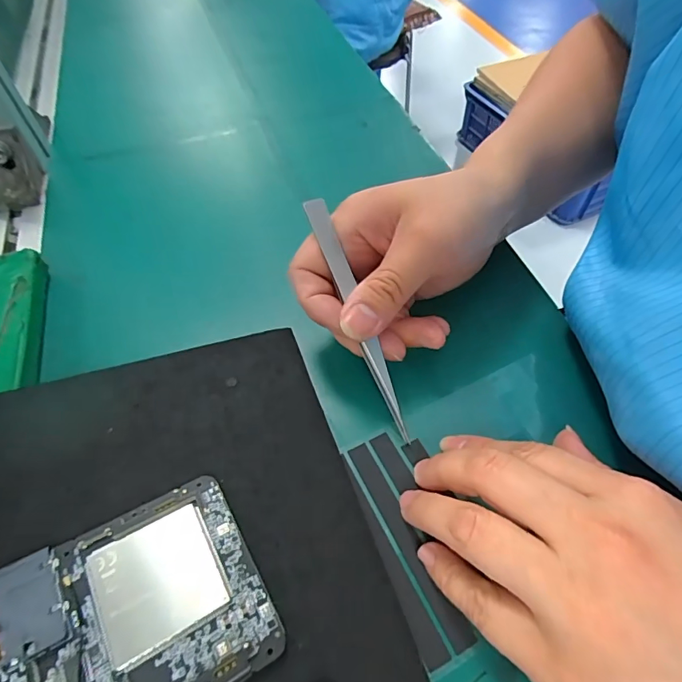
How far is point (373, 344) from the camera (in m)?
0.214
